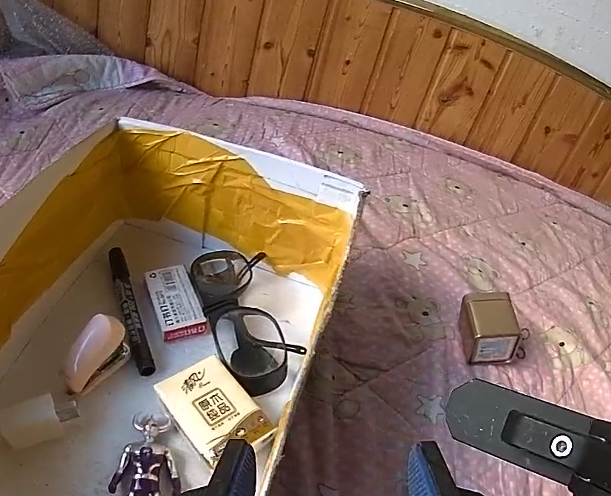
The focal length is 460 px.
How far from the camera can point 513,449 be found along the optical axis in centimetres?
9.9

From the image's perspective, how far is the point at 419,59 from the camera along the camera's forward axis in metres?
0.646

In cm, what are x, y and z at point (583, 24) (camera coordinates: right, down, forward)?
(41.8, -37.7, 55.7)

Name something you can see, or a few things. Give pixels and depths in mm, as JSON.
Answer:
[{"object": "small red-and-white card", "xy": [176, 314], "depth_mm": 349}, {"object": "pink bear-print quilt", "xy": [590, 248], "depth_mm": 628}, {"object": "marker", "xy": [130, 311], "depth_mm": 345}]

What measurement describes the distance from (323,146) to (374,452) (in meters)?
0.445

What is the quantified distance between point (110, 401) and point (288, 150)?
41.1cm

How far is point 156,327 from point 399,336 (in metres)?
0.213

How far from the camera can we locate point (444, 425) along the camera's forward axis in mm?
336

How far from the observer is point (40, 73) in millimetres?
576

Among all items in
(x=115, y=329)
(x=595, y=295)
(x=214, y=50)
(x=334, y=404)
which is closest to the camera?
(x=115, y=329)

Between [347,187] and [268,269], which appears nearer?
[347,187]

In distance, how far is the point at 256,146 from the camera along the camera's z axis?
0.604 metres

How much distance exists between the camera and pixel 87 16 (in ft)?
2.065

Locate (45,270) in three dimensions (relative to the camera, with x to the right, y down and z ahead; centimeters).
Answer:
(-20.9, 0.9, 32.4)

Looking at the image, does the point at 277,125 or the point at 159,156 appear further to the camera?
the point at 277,125

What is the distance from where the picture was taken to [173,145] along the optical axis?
1.209 feet

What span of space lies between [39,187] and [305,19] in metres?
0.486

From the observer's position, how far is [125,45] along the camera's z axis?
2.184 feet
